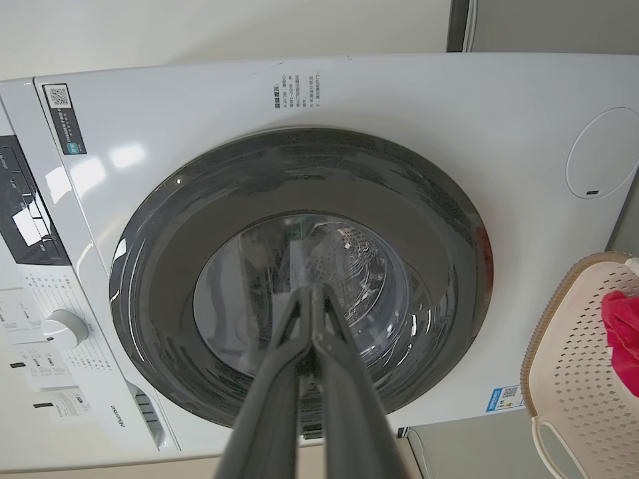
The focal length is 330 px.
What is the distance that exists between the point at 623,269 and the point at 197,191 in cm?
48.7

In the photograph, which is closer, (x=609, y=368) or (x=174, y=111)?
(x=174, y=111)

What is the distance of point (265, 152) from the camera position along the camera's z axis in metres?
0.321

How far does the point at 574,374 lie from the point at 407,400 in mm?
240

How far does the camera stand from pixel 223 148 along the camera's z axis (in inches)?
12.52

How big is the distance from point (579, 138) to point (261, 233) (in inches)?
15.65

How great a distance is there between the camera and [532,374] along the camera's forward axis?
45.5 centimetres

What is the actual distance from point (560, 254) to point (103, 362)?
2.286 feet

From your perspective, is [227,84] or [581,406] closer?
[227,84]

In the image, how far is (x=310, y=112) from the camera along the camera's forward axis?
35.3 centimetres

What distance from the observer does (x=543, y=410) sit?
0.470 metres

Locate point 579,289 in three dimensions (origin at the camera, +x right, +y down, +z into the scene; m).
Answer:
(0.319, 0.061, 0.397)

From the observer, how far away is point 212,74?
331mm

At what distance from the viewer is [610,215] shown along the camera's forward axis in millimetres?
456

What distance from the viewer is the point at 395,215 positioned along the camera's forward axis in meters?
0.375

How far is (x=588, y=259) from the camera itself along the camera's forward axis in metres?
0.366

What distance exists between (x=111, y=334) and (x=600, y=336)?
2.269 feet

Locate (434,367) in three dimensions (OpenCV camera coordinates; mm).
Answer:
(166, 184, 459)

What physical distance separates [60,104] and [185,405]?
0.414 meters

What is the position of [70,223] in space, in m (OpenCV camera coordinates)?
(-0.302, -0.020, 0.383)
